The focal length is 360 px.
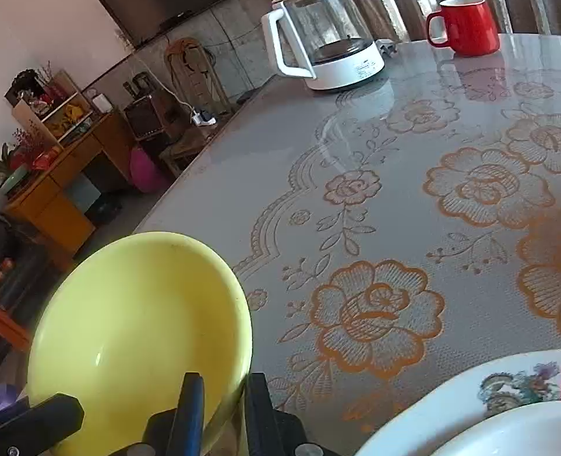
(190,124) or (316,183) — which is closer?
(316,183)

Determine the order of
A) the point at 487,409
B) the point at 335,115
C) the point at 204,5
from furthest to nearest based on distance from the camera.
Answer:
the point at 204,5 > the point at 335,115 > the point at 487,409

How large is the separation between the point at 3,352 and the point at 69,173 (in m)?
1.43

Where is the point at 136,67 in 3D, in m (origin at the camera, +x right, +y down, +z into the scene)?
(-0.963, -1.196, 2.245)

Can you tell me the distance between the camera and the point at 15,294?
6.245ft

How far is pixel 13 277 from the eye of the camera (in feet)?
6.29

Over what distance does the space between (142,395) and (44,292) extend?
2.70 meters

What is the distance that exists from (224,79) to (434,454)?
2305 millimetres

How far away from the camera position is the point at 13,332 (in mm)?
1795

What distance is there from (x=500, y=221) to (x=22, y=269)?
2.60 m

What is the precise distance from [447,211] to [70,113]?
3208 millimetres

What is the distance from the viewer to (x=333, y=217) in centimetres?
30.5

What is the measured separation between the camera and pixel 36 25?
2.13 meters

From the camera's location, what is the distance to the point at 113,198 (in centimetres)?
285.6

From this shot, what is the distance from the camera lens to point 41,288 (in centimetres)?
221.1

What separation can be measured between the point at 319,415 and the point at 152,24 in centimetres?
241.9

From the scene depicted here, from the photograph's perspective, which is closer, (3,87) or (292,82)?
(292,82)

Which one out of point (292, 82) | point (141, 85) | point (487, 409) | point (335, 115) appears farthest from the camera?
point (141, 85)

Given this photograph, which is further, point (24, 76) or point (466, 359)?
point (24, 76)

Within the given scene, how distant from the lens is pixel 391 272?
0.776 feet

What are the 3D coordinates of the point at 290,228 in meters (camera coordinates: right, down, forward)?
(0.009, 0.000, 0.318)

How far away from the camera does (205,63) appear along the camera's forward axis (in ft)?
6.63

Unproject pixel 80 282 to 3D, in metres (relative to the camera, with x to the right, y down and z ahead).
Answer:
(-0.103, 0.026, 0.164)
